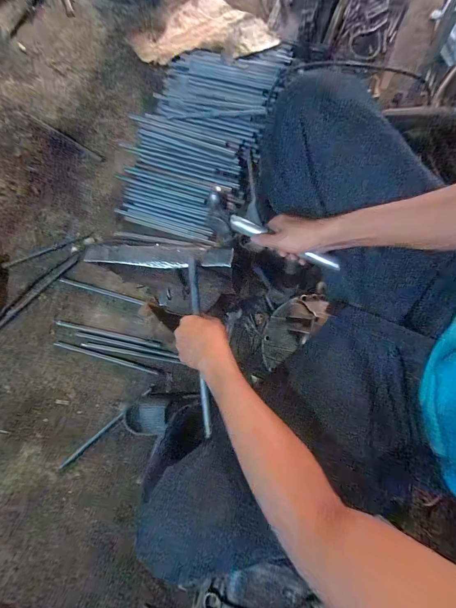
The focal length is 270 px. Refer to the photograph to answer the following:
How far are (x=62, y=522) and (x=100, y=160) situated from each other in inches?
44.74

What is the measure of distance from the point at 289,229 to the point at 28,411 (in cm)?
90.7

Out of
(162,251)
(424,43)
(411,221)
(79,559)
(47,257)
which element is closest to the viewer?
(411,221)

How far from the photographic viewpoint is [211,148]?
884 mm

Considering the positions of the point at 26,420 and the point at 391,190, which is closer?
the point at 26,420

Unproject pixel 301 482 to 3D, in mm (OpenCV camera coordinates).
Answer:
(75, 180, 272)

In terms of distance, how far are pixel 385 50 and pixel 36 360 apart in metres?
1.674

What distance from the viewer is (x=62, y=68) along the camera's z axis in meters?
1.063

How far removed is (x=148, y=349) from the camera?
0.830m

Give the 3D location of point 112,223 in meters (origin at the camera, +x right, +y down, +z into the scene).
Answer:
(-0.395, -0.276, 0.921)

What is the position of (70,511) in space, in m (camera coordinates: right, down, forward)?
(-0.437, 0.576, 0.748)

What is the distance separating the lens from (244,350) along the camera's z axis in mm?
848

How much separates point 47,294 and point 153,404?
0.497 meters

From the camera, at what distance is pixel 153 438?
30.97 inches

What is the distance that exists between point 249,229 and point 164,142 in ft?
2.084

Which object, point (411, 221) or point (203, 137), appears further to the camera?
point (203, 137)

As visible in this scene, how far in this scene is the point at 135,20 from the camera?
1106 millimetres

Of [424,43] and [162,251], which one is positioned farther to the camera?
[424,43]

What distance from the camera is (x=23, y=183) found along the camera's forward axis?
3.159 feet

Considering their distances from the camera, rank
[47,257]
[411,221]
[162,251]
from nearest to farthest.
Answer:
[411,221]
[162,251]
[47,257]

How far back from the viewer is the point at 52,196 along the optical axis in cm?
95.1

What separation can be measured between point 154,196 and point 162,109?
0.966 feet

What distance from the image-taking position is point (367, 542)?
217 millimetres
